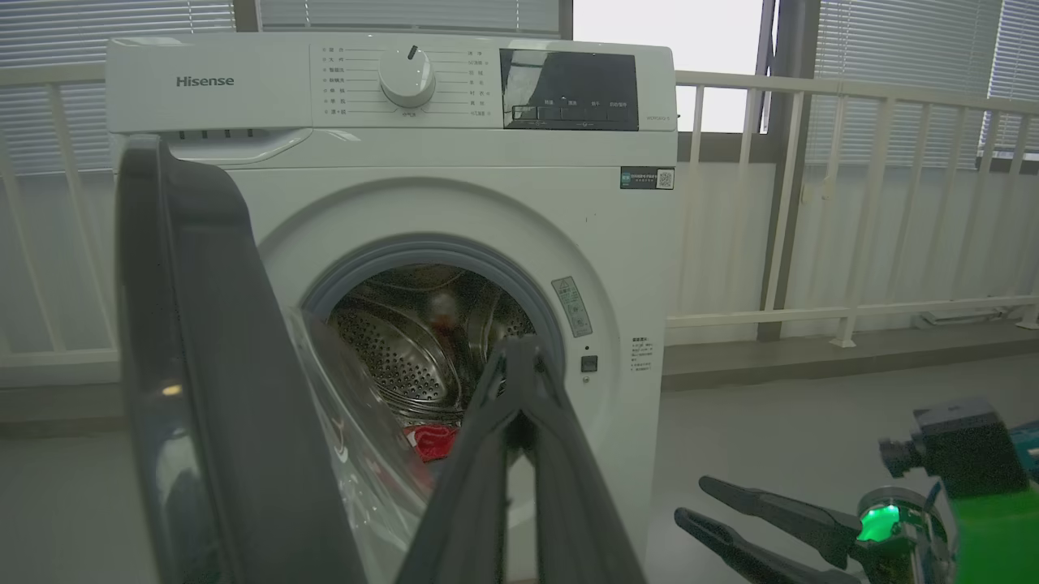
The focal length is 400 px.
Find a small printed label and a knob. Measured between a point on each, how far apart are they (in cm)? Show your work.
Small printed label: at (640, 177), depth ≈ 44.8 cm
Knob: at (406, 67), depth ≈ 39.1 cm
Offset across the image ≈ 26.7 cm
Depth offset = 44.8 - 39.1 = 5.7 cm
Distance = √(offset across the image² + depth offset²) = √(26.7² + 5.7²) = 27.3 cm
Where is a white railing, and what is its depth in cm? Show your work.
Position in the image: (853, 309)
Edge pixels: (848, 346), (864, 83)
Apparent size = √((864 - 848)² + (346 - 83)²) = 263 px
True size ≈ 92.2 cm
Depth = focal length · true size / apparent size = 400 · 92.2 / 263 = 140.2 cm
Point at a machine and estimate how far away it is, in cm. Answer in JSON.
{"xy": [445, 163], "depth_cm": 41.9}
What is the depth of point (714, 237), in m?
1.445
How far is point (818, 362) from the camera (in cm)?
139.6
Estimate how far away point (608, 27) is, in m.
1.238
